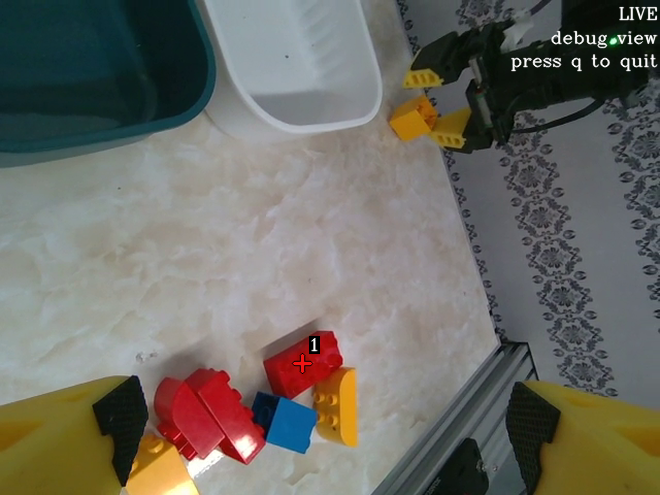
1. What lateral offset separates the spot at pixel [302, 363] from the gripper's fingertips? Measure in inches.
Left by 0.7 inches
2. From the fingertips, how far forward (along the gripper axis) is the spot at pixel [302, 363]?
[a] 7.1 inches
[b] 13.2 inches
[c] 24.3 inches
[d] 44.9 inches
[a]
